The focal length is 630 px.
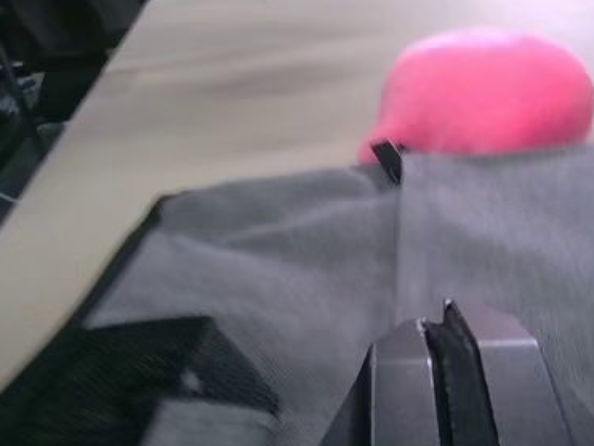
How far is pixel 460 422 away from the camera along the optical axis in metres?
0.063

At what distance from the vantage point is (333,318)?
155mm

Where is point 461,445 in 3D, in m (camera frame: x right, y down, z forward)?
(0.017, 0.023, 0.061)

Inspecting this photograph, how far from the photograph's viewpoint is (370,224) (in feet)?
0.599

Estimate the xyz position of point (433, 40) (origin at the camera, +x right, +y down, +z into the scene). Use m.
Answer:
(0.062, -0.083, 0.288)

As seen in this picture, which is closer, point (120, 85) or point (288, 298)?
point (288, 298)

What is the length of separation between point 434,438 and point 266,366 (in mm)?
88

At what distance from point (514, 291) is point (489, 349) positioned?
0.253 feet

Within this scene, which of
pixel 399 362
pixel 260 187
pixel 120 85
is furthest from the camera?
pixel 120 85

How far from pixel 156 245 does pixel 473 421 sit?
0.517ft

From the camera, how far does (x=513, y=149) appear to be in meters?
0.218

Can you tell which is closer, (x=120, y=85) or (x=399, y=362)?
(x=399, y=362)

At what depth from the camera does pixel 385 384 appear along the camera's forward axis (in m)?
0.069

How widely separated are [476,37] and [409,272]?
0.527 feet

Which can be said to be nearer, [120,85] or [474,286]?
[474,286]

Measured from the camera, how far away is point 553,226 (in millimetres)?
172

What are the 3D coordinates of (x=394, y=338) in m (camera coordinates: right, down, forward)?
(0.012, 0.015, 0.078)

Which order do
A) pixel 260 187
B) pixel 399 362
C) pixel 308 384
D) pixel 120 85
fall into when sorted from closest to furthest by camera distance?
1. pixel 399 362
2. pixel 308 384
3. pixel 260 187
4. pixel 120 85

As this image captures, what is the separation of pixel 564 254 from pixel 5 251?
0.258 metres

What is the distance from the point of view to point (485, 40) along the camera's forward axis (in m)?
0.274

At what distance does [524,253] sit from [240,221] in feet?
0.299

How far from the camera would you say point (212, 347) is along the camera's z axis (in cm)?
15.3

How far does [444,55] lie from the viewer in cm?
27.2
